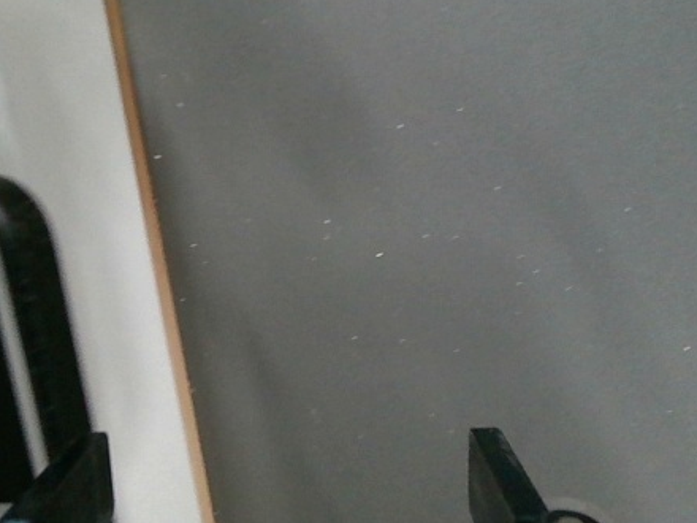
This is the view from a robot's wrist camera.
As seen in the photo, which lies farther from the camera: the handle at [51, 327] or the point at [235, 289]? the point at [235, 289]
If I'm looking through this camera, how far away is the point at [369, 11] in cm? ~26.4 cm
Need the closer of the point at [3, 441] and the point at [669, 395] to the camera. the point at [3, 441]
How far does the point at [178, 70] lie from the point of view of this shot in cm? ~28.9 cm
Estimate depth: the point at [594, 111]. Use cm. ~25.5 cm
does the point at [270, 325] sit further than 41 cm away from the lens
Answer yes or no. no
